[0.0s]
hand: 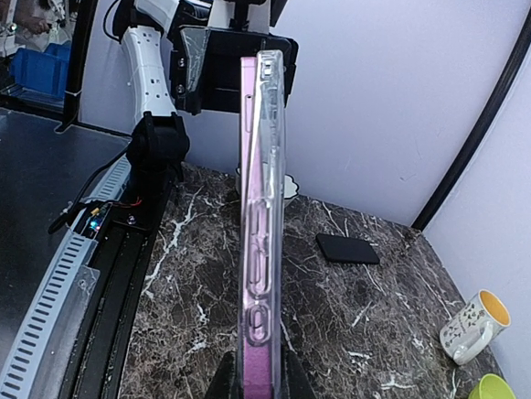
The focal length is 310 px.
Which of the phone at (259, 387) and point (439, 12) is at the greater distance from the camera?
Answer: point (439, 12)
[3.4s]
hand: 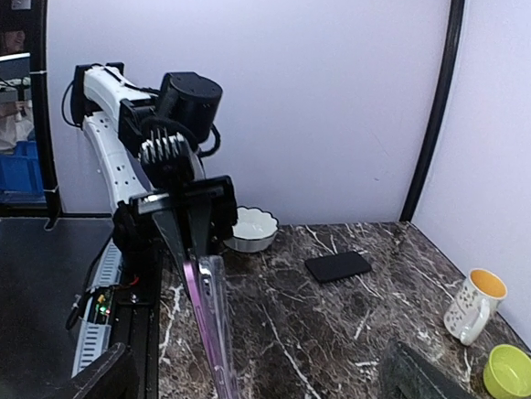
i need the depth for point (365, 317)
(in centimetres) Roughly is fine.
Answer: 53
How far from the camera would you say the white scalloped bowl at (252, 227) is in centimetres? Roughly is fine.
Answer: 73
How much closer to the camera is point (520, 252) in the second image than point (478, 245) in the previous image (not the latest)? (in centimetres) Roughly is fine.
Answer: 14
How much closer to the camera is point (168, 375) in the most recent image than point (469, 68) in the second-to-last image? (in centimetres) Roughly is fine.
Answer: 28
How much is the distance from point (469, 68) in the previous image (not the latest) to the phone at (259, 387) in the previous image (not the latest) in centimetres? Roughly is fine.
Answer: 90
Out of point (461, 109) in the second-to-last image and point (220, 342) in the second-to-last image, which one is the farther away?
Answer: point (461, 109) in the second-to-last image
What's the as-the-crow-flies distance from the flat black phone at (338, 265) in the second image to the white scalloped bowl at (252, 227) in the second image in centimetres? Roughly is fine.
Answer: 22
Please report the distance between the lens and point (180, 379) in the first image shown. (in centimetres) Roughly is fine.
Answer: 29
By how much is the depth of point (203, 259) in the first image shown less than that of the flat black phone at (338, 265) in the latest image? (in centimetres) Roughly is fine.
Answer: 19
